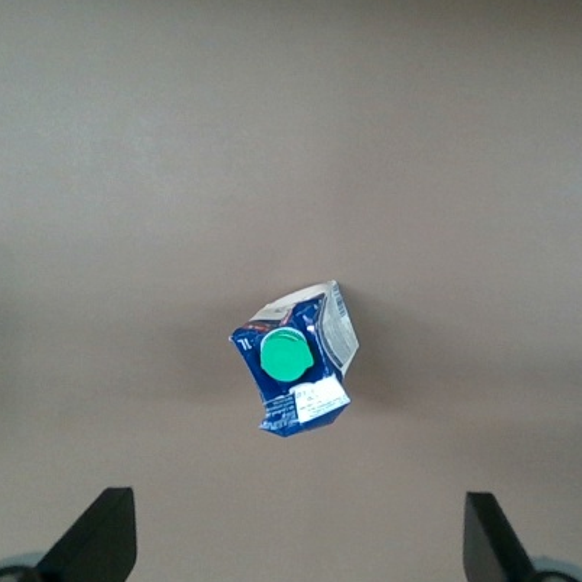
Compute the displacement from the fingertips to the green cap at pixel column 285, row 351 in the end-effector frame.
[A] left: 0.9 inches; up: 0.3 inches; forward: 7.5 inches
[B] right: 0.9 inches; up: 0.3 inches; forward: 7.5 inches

[A]

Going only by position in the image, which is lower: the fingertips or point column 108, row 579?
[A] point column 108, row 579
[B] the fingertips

[A]

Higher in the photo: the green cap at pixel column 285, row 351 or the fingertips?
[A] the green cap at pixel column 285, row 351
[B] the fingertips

[A]

